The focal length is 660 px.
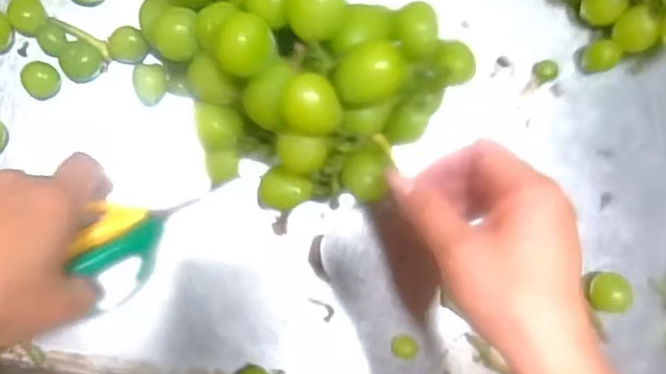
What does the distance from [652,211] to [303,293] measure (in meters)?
0.249

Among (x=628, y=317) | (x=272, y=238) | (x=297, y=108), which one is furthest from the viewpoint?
(x=628, y=317)

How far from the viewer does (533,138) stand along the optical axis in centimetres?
45.2

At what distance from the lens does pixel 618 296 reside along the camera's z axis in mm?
433

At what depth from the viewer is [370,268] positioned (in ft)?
1.368

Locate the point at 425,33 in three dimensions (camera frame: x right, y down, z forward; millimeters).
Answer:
(45, -76, 341)

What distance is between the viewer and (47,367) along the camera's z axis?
381 mm

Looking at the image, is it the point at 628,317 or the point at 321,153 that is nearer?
the point at 321,153

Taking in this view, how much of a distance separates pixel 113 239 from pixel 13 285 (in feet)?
0.319

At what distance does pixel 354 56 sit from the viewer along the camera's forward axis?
1.008 feet

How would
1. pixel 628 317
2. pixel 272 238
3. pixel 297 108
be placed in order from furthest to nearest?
pixel 628 317
pixel 272 238
pixel 297 108

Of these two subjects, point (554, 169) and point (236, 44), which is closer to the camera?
point (236, 44)

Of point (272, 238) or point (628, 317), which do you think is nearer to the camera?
point (272, 238)

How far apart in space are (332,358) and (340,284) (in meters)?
0.048

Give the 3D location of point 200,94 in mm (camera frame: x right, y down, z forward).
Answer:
(-72, -48, 349)

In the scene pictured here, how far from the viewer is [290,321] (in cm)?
40.6

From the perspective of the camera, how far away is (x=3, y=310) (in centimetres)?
26.4

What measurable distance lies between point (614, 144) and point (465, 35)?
0.426 ft

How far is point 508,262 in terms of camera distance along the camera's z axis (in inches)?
11.38

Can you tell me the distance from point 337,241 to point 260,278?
5.3 centimetres

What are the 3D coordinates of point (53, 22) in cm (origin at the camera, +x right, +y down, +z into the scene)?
(-16.5, -9.6, 38.3)

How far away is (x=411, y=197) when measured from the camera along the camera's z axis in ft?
1.060

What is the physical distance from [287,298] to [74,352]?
134 mm
